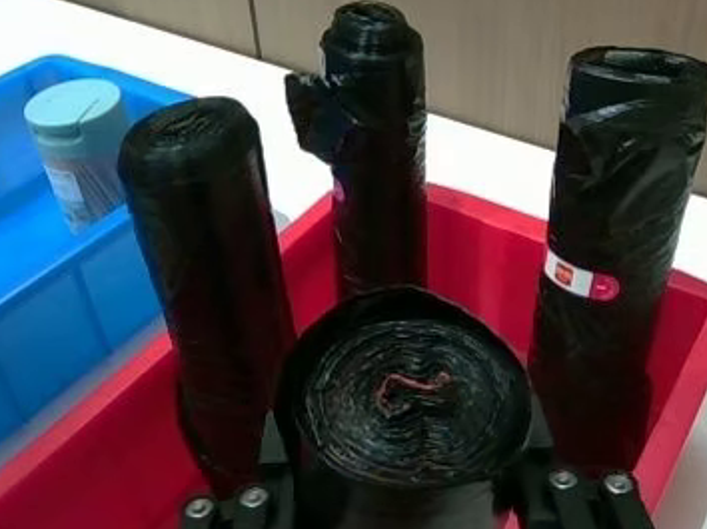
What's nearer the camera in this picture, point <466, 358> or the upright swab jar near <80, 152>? Point <466, 358>.
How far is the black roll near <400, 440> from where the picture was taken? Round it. Around 14 cm.
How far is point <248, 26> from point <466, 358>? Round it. Around 51 cm.
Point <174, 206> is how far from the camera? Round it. Around 22 cm.
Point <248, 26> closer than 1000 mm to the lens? Yes.
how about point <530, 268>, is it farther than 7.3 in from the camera Yes.
